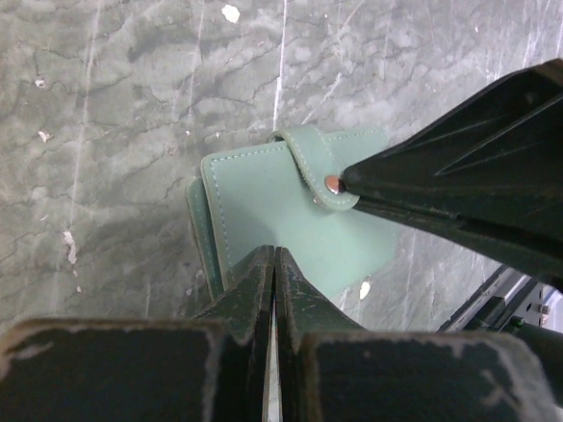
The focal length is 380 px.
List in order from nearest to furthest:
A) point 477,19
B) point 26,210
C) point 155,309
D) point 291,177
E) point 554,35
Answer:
point 26,210
point 155,309
point 291,177
point 477,19
point 554,35

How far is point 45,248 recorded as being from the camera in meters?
0.114

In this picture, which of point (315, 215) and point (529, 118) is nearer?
point (529, 118)

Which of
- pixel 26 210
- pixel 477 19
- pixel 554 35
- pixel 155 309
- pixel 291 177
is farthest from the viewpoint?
pixel 554 35

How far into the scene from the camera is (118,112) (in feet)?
0.408

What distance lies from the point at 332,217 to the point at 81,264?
0.106m

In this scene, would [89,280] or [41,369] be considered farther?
[89,280]

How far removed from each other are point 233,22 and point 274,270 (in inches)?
3.94

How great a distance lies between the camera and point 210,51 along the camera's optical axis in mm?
143

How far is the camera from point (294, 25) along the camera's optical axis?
0.554ft

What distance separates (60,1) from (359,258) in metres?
0.159

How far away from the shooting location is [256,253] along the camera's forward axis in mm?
134

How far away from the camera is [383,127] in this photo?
0.716 ft

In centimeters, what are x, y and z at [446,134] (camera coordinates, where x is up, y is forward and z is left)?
(3.0, 14.7, -6.4)

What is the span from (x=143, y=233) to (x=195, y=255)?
0.023 meters

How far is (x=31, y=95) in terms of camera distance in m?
0.108

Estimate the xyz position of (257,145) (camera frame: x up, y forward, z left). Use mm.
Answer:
(28, 162, 10)

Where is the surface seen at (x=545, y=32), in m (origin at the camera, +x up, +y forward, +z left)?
(0.182, 0.382, -0.269)

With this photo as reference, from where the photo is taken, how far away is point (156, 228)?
136mm

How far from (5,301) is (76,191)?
0.123ft

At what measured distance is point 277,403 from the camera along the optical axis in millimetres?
60

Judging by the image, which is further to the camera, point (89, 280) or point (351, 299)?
point (351, 299)

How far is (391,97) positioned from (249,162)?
11.6 centimetres
